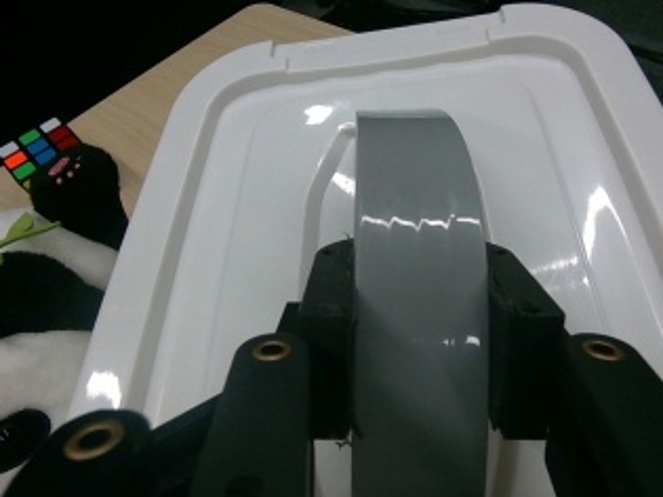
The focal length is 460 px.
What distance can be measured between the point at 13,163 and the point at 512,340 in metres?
0.423

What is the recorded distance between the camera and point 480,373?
0.269ft

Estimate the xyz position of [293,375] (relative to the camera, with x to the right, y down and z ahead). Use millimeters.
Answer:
(-5, 18, 66)

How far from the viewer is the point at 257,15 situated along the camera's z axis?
0.572 meters

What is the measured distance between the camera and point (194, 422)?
69 mm

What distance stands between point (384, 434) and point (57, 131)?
41.1 centimetres

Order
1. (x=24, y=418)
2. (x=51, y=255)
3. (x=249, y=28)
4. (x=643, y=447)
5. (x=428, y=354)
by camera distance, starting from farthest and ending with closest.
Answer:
(x=249, y=28) > (x=51, y=255) > (x=24, y=418) > (x=428, y=354) > (x=643, y=447)

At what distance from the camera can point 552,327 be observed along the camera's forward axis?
0.234ft

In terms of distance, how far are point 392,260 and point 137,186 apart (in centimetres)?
38.9

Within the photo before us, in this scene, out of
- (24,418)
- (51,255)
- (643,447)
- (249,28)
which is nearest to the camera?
(643,447)

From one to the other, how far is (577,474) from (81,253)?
276 millimetres

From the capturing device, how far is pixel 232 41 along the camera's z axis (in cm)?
54.5

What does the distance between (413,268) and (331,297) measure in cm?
1.8

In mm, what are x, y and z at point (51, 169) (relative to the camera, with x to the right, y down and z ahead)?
(-158, -45, 272)

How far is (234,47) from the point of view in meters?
0.537

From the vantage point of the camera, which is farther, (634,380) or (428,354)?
(428,354)

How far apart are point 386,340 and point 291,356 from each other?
2.1cm

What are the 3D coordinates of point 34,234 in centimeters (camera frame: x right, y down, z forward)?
(-15.9, -0.7, 25.8)

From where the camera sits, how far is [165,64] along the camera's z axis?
0.540 metres

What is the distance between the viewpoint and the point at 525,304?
0.075m

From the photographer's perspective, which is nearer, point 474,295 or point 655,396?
point 655,396

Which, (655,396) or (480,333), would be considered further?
(480,333)

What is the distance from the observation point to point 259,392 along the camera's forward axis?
0.206ft
